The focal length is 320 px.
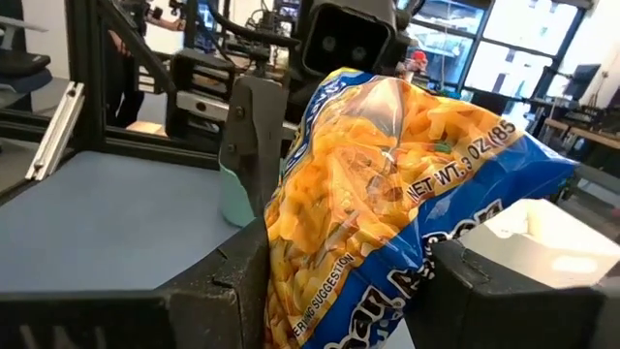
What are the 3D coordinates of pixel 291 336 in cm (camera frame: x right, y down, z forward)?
(-0.4, 4.2, 8.0)

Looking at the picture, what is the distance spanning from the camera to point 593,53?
11.415ft

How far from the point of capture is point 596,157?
9.288ft

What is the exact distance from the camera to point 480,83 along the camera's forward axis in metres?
4.078

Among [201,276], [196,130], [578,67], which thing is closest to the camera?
[201,276]

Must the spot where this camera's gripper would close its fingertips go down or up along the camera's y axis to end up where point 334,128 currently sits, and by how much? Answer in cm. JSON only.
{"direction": "up", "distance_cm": 3.1}

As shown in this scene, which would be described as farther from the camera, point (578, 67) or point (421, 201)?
point (578, 67)

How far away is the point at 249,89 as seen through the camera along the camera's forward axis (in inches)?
6.51

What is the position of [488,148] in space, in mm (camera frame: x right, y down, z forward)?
(45, -6, 77)

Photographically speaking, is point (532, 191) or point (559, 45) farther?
point (559, 45)

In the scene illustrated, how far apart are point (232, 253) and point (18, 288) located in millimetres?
294

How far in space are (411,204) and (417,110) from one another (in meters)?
0.028

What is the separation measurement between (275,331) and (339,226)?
0.033 meters

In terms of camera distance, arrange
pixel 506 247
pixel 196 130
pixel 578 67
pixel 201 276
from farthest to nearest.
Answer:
pixel 578 67, pixel 506 247, pixel 196 130, pixel 201 276

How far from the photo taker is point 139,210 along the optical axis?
383 millimetres

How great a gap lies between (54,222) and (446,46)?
446.7cm

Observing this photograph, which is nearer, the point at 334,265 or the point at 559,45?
the point at 334,265

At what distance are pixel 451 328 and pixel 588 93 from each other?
4.437 meters

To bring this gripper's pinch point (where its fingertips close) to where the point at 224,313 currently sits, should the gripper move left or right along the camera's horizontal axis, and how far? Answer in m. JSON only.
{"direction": "left", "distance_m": 0.024}

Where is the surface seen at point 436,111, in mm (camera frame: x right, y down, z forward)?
(35, -17, 85)

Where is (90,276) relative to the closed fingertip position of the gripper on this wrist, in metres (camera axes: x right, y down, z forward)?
(-0.205, 0.075, 0.171)

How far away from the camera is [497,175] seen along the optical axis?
75mm

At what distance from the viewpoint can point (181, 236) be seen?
1.172 ft

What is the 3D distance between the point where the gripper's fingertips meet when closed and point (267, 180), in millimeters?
51

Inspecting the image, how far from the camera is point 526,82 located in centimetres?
403.7

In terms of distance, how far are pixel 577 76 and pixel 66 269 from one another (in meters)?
4.593

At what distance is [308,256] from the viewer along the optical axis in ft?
0.256
